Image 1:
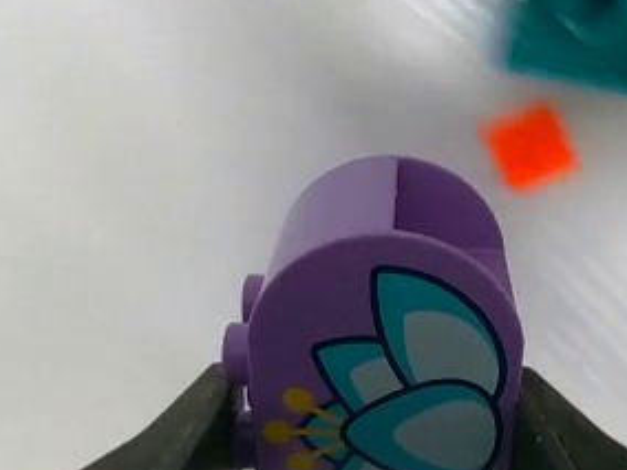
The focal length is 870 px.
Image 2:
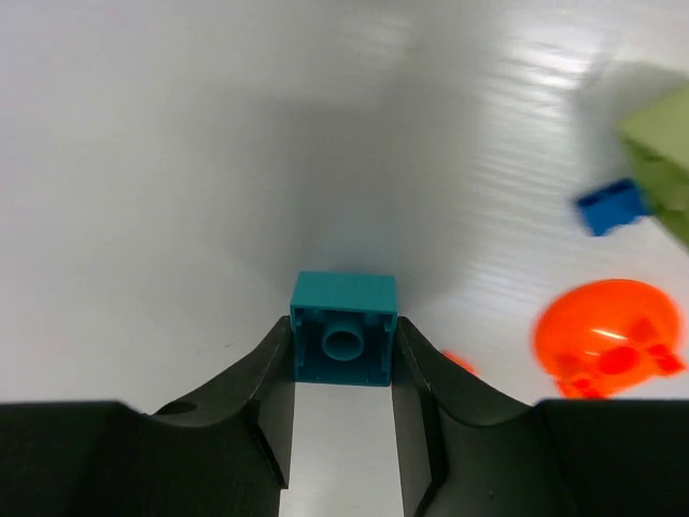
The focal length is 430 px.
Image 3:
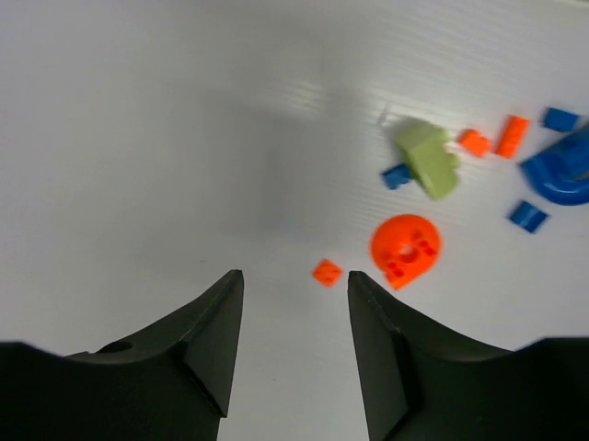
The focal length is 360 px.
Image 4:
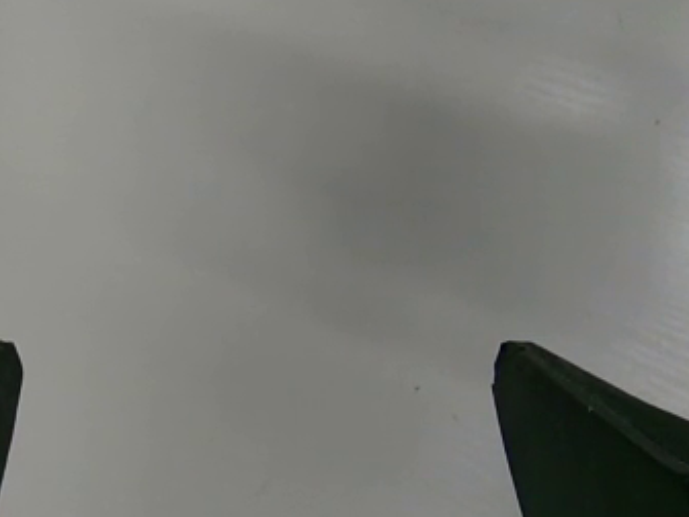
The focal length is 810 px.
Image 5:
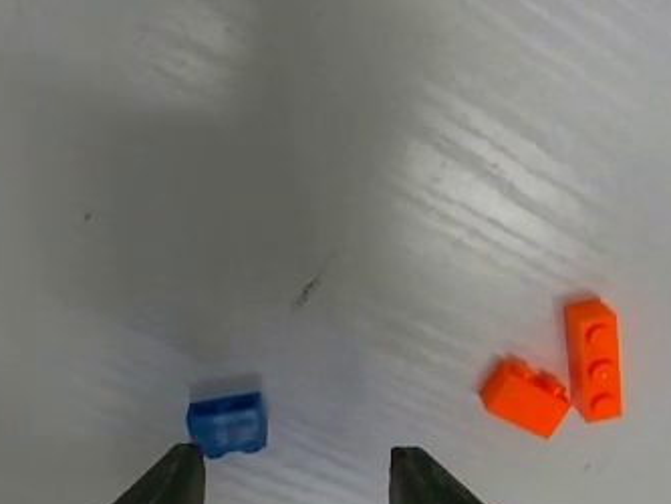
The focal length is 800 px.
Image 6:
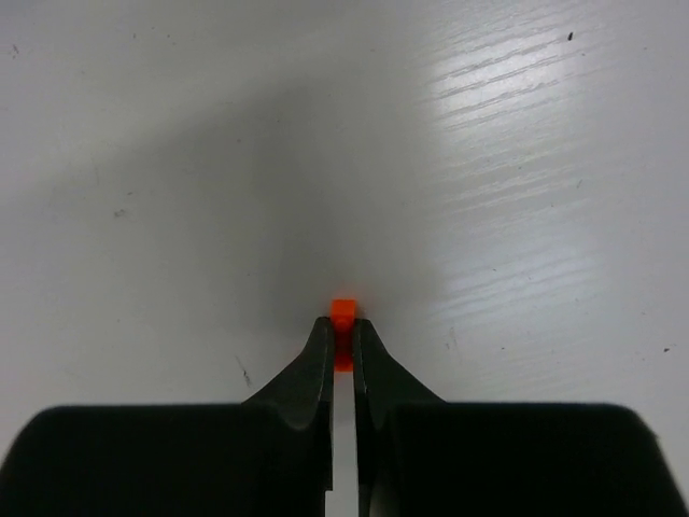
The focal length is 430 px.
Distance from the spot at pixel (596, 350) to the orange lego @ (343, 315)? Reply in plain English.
3.6 in

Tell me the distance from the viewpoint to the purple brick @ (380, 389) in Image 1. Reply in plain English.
Around 4.7 in.

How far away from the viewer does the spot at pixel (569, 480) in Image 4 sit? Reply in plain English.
4.7 in.

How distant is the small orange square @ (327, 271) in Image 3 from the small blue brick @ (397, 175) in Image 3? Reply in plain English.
Around 3.3 in, point to point.

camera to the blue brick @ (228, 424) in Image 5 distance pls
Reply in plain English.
Estimated at 6.4 in.

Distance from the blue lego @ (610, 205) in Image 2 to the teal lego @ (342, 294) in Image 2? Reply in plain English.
approx 3.2 in

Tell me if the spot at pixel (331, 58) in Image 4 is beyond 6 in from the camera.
yes

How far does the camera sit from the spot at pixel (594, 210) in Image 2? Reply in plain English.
It's roughly 4.7 in from the lens.

